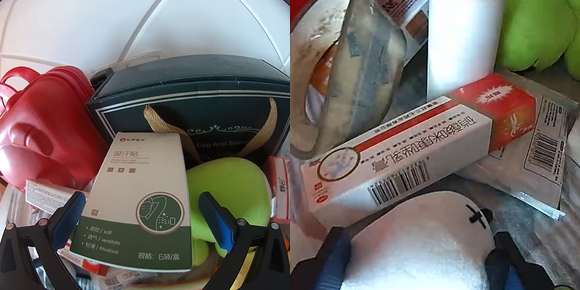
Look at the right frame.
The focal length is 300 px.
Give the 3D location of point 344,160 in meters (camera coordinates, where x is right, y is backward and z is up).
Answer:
(-0.048, -0.151, -0.008)

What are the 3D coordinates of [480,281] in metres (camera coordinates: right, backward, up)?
(0.017, -0.099, -0.050)

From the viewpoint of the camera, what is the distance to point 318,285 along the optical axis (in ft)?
0.26

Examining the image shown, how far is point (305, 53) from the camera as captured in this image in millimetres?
176

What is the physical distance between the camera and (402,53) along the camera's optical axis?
7.00 inches

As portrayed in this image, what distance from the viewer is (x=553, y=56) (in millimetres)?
216

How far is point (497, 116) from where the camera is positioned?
15.3 centimetres

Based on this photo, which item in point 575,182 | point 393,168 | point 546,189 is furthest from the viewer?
point 575,182

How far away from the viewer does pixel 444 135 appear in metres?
0.15

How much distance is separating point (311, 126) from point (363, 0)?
8.0cm

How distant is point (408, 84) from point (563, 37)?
13.1 centimetres

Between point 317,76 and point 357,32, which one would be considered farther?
point 317,76

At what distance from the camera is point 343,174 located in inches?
5.64

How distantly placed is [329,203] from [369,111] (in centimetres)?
6.1

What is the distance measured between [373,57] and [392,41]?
0.02 m

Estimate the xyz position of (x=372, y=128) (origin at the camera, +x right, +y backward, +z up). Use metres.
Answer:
(-0.037, -0.173, 0.010)

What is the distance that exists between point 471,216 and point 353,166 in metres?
0.07

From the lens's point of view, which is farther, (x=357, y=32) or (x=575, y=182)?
(x=575, y=182)

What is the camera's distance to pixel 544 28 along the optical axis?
19.5cm

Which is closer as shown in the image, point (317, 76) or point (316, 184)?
point (316, 184)

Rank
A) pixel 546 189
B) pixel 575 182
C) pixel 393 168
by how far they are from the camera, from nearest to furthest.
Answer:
pixel 393 168 → pixel 546 189 → pixel 575 182

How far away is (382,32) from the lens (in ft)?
0.53

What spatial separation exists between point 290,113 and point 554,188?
0.17 metres
